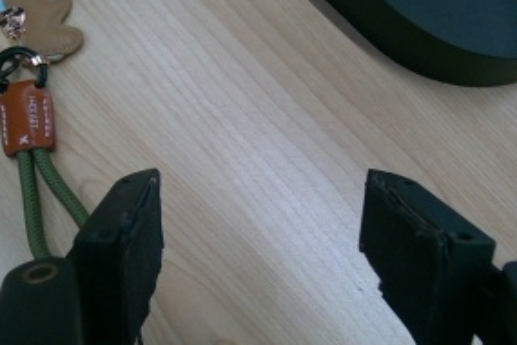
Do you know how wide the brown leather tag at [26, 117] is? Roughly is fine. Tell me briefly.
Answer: To grasp the brown leather tag at [26, 117], the gripper must open about 1 inch.
